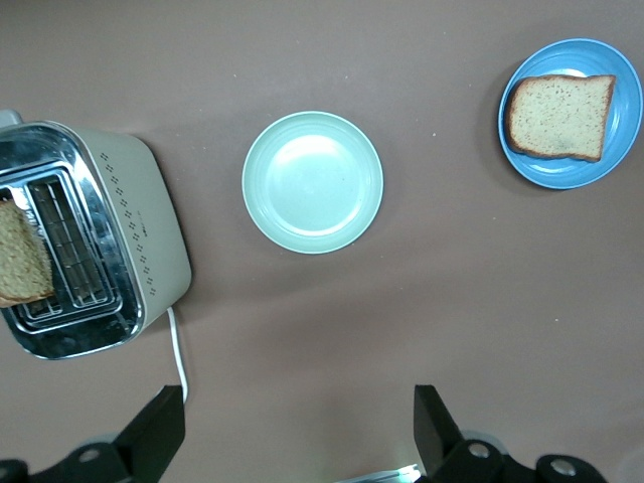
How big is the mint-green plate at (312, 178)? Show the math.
Actual span ≈ 19.8 cm
Edges: (312, 112), (312, 253)
Span in the image = 253 − 112 = 141 px
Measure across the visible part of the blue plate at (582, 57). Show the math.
Actual span ≈ 19.6 cm
Edges: (522, 65), (619, 162)
Span in the image = √((619 − 522)² + (162 − 65)²) = 137 px
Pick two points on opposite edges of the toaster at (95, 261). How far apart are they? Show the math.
Actual span ≈ 24.3 cm
Edges: (93, 130), (97, 351)
Span in the image = √((97 − 93)² + (351 − 130)²) = 221 px
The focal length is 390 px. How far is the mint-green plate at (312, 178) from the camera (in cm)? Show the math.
Distance = focal length × actual span ÷ span in the image = 390 × 19.8 ÷ 141 = 54.8 cm
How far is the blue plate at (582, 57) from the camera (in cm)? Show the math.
Distance = focal length × actual span ÷ span in the image = 390 × 19.6 ÷ 137 = 55.8 cm
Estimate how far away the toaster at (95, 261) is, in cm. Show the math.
Distance = focal length × actual span ÷ span in the image = 390 × 24.3 ÷ 221 = 42.9 cm
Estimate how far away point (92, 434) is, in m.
0.65
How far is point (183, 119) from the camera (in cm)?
55.3
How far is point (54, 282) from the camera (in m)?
0.41
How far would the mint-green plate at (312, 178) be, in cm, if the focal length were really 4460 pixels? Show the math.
Distance = focal length × actual span ÷ span in the image = 4460 × 19.8 ÷ 141 = 626.3 cm
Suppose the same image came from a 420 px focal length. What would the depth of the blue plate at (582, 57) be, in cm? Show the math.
Distance = focal length × actual span ÷ span in the image = 420 × 19.6 ÷ 137 = 60.1 cm
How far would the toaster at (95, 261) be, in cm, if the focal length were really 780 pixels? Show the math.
Distance = focal length × actual span ÷ span in the image = 780 × 24.3 ÷ 221 = 85.8 cm
